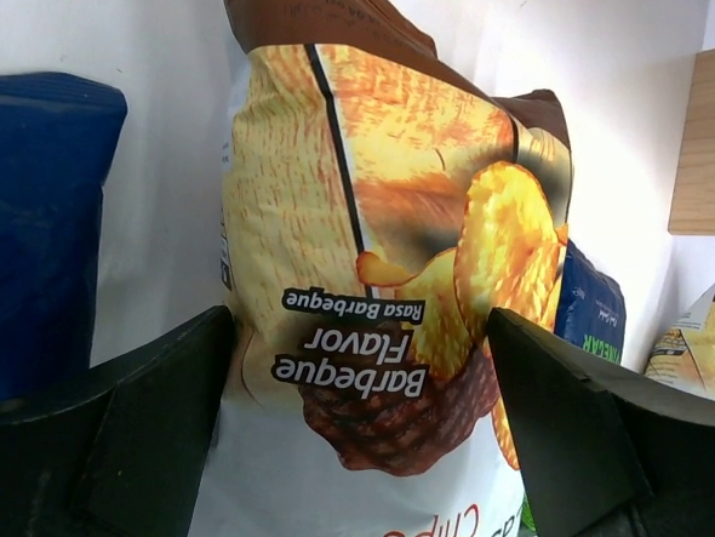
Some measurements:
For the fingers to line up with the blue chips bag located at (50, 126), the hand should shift 81 millimetres left.
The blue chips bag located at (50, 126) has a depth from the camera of 122 millimetres.
